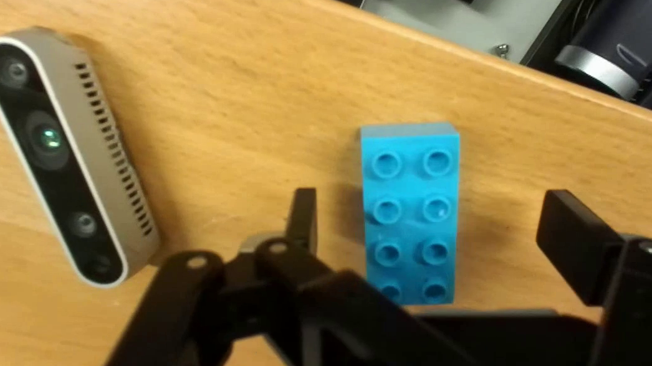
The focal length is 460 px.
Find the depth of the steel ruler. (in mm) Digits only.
No steel ruler in view
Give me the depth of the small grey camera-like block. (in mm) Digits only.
160
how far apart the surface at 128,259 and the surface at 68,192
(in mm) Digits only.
32
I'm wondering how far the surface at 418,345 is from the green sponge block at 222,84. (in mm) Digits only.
Not in this picture
